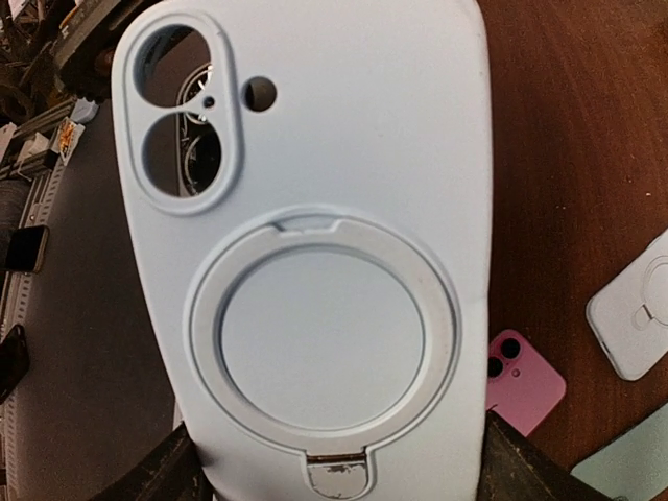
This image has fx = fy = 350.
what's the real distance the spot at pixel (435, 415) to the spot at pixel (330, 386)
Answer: 25 millimeters
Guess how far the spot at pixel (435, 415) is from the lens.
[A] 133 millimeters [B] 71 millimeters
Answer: [B] 71 millimeters
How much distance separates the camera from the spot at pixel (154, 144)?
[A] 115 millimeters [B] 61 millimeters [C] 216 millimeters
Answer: [B] 61 millimeters
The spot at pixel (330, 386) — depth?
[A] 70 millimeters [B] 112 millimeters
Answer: [A] 70 millimeters
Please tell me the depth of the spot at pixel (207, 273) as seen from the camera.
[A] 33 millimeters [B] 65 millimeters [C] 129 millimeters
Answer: [B] 65 millimeters
